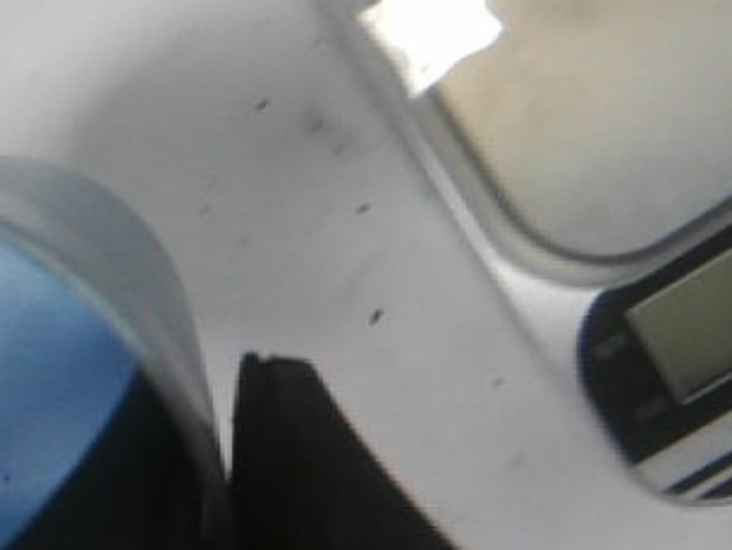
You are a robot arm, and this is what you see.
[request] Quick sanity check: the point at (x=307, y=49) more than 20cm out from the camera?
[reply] Yes
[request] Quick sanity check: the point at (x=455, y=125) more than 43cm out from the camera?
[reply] No
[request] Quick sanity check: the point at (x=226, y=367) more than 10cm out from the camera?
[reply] Yes
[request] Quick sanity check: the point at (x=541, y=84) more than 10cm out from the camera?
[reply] Yes
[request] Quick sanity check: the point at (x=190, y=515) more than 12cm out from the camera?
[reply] No
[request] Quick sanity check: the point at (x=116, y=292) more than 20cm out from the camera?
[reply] No
